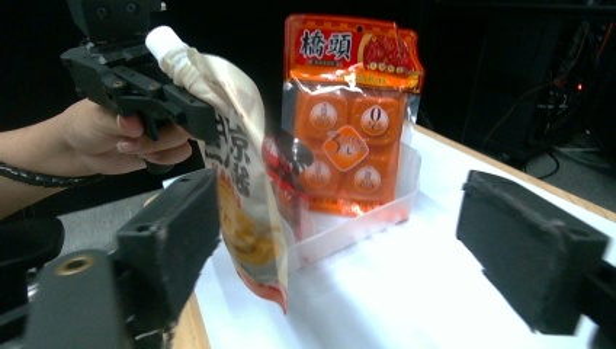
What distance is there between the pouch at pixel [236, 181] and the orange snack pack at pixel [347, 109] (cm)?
28.7
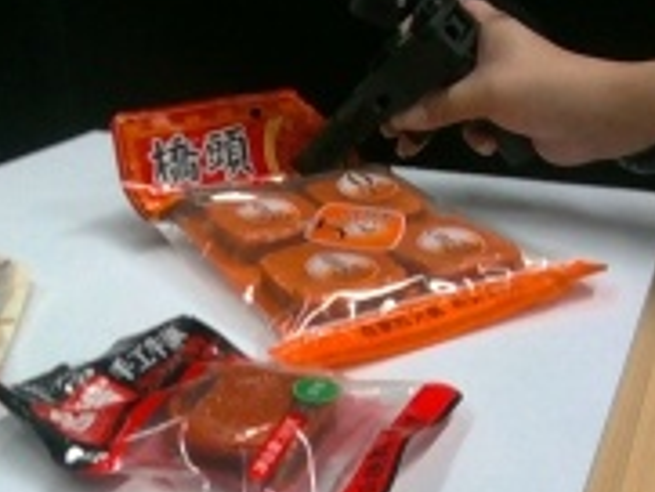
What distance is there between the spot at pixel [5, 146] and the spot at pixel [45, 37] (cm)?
23.0
